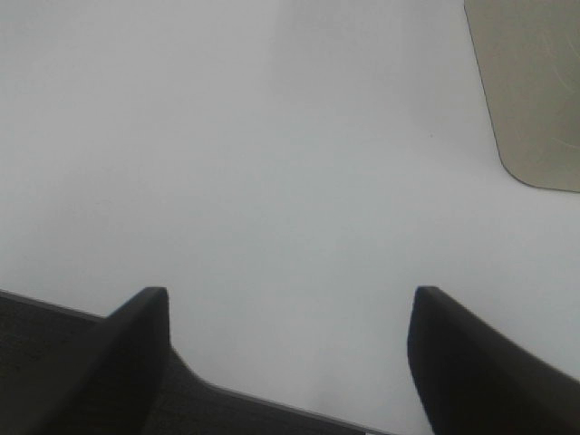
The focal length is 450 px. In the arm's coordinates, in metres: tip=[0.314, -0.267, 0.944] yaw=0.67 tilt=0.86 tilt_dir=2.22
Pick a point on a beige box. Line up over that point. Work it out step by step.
Beige box: at (535, 82)
Where the gripper would land: (276, 398)
Error right in the image ≈ 0.218 m
Error up in the image ≈ 0.243 m
Image right, in the arm's axes = (cos(yaw), sin(yaw)) = (cos(0.67), sin(0.67)) = (0.784, 0.621)
Image up, in the arm's axes = (-sin(yaw), cos(yaw)) = (-0.621, 0.784)
Move = error right × image right + error up × image up = 0.218 × (0.784, 0.621) + 0.243 × (-0.621, 0.784) = (0.020, 0.326) m
New position = tip + move = (0.314, -0.267) + (0.020, 0.326) = (0.334, 0.059) m
Distance to move = √(0.020² + 0.326²) = 0.327 m
Lined up to begin with (within 0.02 m)? 0.327 ≥ 0.02, so no
